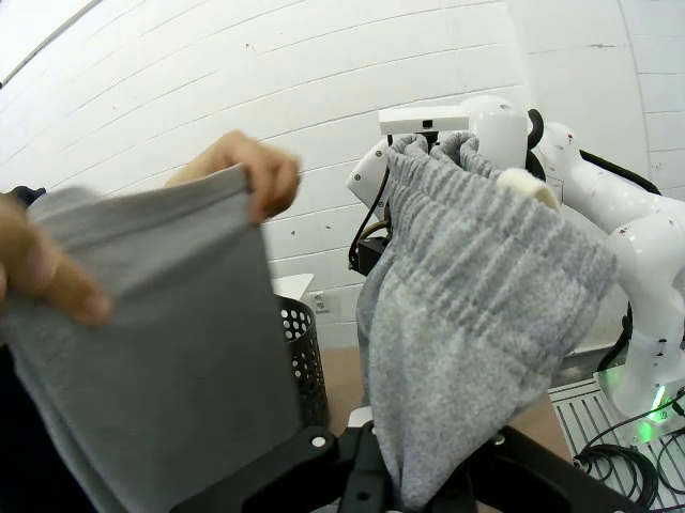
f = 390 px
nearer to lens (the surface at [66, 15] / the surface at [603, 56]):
the surface at [603, 56]
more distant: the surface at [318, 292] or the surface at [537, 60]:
the surface at [318, 292]
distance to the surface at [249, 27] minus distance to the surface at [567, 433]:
0.85 metres
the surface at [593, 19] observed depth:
1.16 metres
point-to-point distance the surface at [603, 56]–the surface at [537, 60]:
0.33 metres
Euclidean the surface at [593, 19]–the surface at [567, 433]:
1.61 metres
